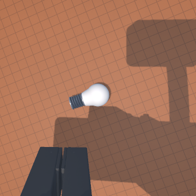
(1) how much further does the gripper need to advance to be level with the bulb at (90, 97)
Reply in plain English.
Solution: The forward offset of the bulb at (90, 97) from the gripper's fingertips along the approach axis is 0.091 m.
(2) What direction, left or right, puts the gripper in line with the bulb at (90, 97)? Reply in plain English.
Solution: With the gripper as reference, the bulb at (90, 97) sits to the right.
